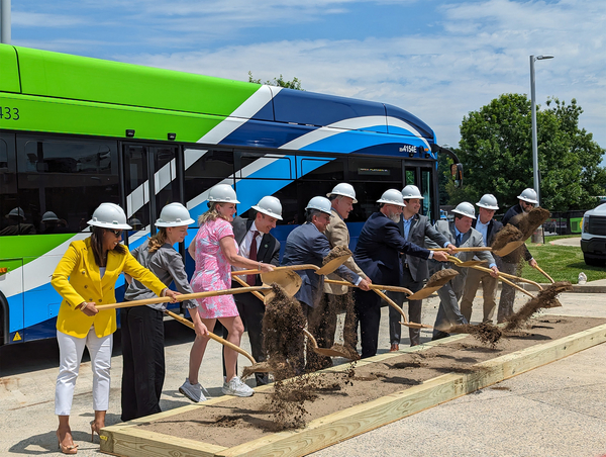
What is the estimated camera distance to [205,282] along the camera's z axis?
239 inches

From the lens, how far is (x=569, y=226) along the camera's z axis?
130ft

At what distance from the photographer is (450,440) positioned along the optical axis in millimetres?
5176

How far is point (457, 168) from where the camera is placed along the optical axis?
571 inches

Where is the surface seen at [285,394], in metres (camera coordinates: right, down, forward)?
(-0.14, 1.33, 5.57)

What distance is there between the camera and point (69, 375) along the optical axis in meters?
5.08

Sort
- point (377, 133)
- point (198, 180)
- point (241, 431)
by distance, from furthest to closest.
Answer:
point (377, 133)
point (198, 180)
point (241, 431)

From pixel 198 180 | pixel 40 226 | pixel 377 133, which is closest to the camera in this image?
pixel 40 226

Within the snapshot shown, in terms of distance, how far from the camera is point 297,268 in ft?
20.7

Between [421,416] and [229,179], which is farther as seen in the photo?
[229,179]

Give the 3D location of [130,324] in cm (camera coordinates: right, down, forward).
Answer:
(-137, 76, 553)

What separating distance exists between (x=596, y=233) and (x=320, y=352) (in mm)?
13710

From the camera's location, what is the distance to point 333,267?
6.42m

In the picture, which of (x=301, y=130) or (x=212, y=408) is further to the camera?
(x=301, y=130)

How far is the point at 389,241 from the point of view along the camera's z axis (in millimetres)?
7664

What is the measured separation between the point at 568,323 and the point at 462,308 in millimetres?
1541

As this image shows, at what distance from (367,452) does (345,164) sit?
738 centimetres

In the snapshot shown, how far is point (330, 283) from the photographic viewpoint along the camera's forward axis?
24.0 feet

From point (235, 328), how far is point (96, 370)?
4.49 feet

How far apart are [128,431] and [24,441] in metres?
1.06

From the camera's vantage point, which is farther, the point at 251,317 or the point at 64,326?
the point at 251,317

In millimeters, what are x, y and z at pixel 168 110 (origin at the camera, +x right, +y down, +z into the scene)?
(-1777, -1550, 9188)

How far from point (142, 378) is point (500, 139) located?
47.8 meters
